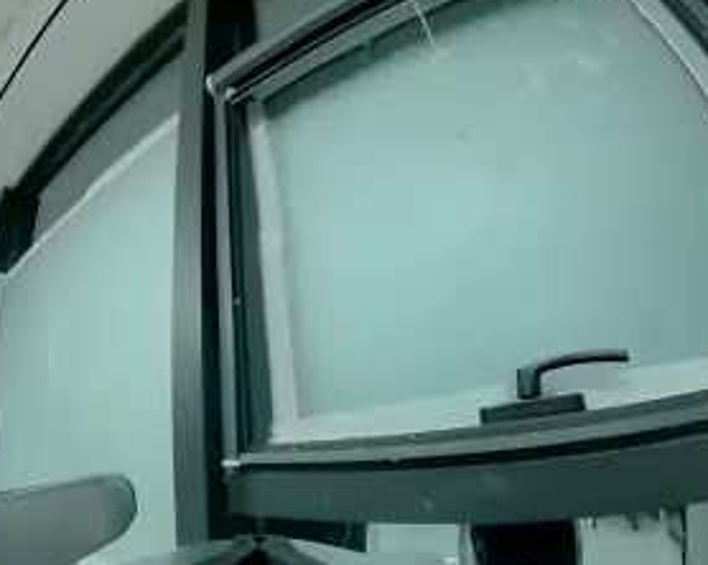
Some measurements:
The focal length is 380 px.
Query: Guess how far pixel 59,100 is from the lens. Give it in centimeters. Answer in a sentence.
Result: Measured from the camera, pixel 59,100 is 133.2 centimeters away.
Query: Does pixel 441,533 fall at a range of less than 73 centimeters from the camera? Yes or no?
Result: yes
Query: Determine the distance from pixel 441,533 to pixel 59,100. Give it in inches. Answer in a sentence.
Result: The actual distance between pixel 441,533 and pixel 59,100 is close to 78.5 inches.
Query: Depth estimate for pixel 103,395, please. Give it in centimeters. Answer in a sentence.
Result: Seen from the camera, pixel 103,395 lies at a depth of 78.3 centimeters.
